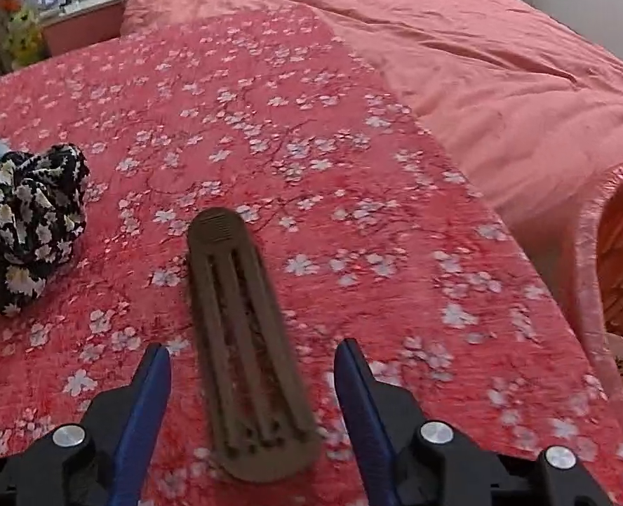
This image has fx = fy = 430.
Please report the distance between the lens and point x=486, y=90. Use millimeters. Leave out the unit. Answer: 771
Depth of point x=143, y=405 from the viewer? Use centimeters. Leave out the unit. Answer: 8.6
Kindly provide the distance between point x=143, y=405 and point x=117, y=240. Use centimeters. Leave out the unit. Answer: 11.7
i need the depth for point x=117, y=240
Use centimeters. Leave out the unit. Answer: 18.3
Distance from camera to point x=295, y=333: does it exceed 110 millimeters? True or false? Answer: True.
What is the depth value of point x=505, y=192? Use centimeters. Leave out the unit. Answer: 57.7
